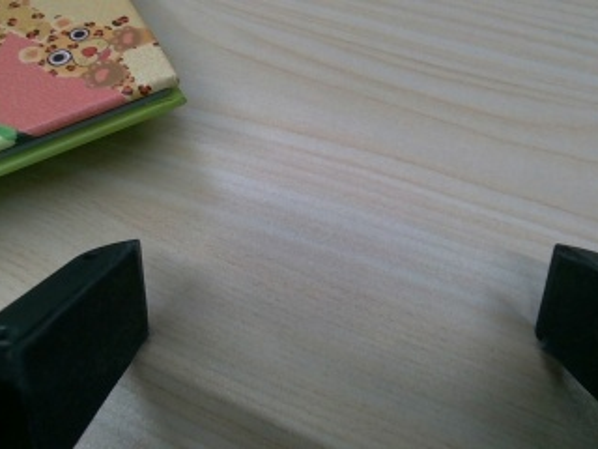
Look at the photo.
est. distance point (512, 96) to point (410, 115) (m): 0.036
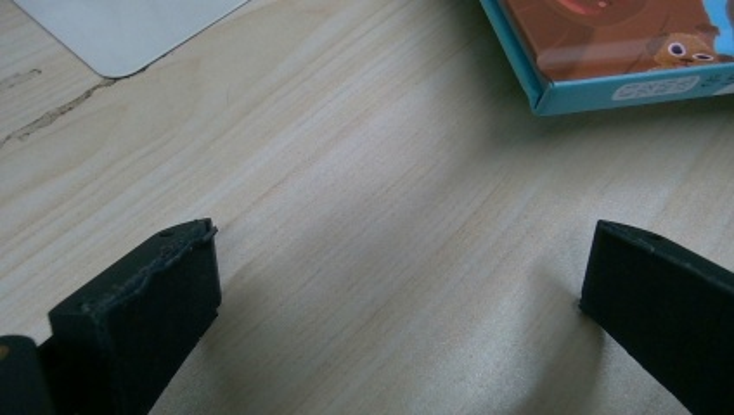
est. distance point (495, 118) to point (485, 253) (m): 0.048
